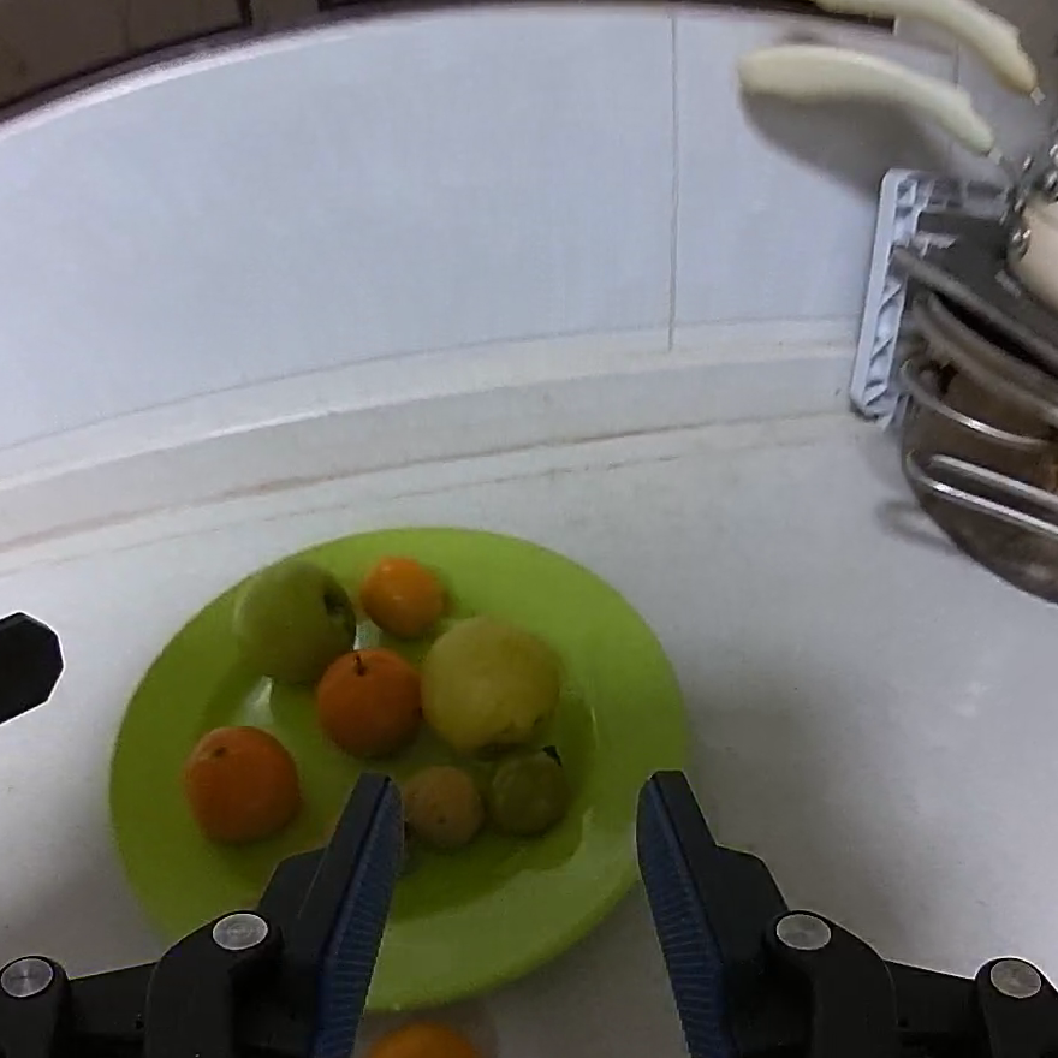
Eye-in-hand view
Seen in the photo, is the yellow-green fruit at column 492, row 678 positioned left or right of the small green fruit at column 291, row 613? Answer in JSON.
=> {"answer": "right"}
Is the yellow-green fruit at column 492, row 678 wider than 7cm across? Answer in JSON.
=> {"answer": false}
On the image's horizontal axis, does the small green fruit at column 291, row 613 fall left or right of the lime-green plate at column 479, row 917? Answer in JSON.
=> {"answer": "left"}
What vertical direction in the picture is the lime-green plate at column 479, row 917 from the small green fruit at column 291, row 613, up or down? Answer in JSON.
=> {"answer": "down"}
Which direction on screen, down or up, brings the lime-green plate at column 479, row 917 to the yellow-green fruit at column 492, row 678? Answer in JSON.
=> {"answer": "up"}
